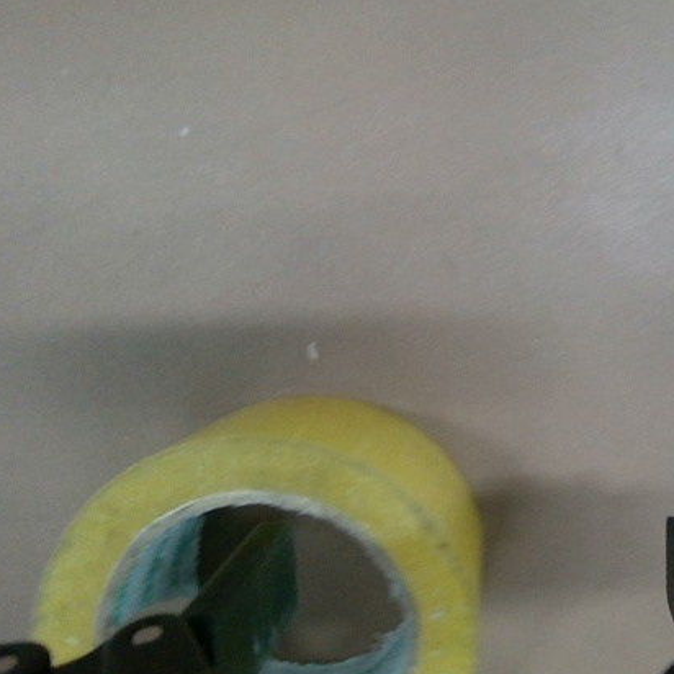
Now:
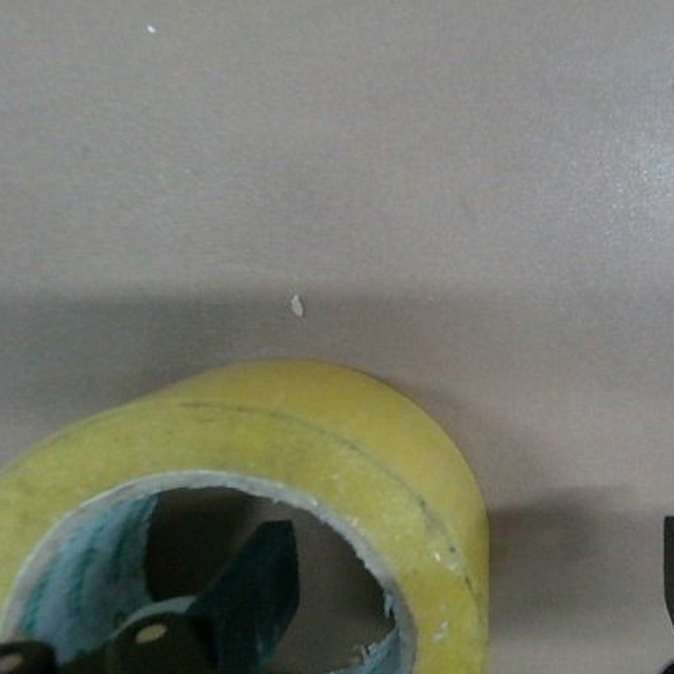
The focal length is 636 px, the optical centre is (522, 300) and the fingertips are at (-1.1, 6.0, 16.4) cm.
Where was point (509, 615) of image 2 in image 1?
[504, 589]
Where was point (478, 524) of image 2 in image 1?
[468, 522]
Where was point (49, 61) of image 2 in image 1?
[104, 162]
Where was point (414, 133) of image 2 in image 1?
[403, 204]
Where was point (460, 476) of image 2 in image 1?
[452, 485]
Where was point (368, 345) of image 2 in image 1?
[374, 381]
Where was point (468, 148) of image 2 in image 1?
[448, 212]
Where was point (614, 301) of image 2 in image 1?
[585, 327]
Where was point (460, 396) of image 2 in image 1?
[454, 417]
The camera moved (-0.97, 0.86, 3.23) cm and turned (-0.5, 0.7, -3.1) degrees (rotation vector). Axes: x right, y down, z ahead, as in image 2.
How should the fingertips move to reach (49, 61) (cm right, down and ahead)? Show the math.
Match in image 1: (104, 162)
Lens distortion: small
With the camera's turn undone = (104, 162) rotated by (0.5, -0.7, 3.1) degrees = (100, 132)
Parallax in y = 132 − 61 = 71 px
Pixels from centre = 132 − 300 = -168 px
Depth = (focal length × move down − pixels from centre × move ahead) ÷ parallax = (636 × 0.86 − (-168) × 3.23) ÷ 71 = (546.96 − (-542.64)) ÷ 71 = 1089.6 ÷ 71 = 15.3 cm
Right of the camera ≈ -11.5 cm
Down from the camera ≈ -5.9 cm
Offset = (right, down, depth) − fingertips = (-11.5, -5.9, 15.3) − (-1.1, 6.0, 16.4) = (-10.4, -11.9, -1.1) cm
Between the fingers? no
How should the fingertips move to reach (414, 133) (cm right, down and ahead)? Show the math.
Match in image 1: (403, 204)
Lens distortion: small
With the camera's turn undone = (403, 204) rotated by (0.5, -0.7, 3.1) degrees = (400, 192)
Parallax in y = 192 − 133 = 59 px
Pixels from centre = 192 − 300 = -108 px
Depth = (focal length × move down − pixels from centre × move ahead) ÷ parallax = (636 × 0.86 − (-108) × 3.23) ÷ 59 = (546.96 − (-348.84)) ÷ 59 = 895.8 ÷ 59 = 15.2 cm
Right of the camera = (x − centre x) × depth ÷ focal length = (414 − 522) × 15.2 ÷ 636 = -2.6 cm
Down from the camera = (y − centre y) × depth ÷ focal length = (133 − 300) × 15.2 ÷ 636 = -4.0 cm
Offset = (right, down, depth) − fingertips = (-2.6, -4.0, 15.2) − (-1.1, 6.0, 16.4) = (-1.5, -10.0, -1.2) cm
Between the fingers? no
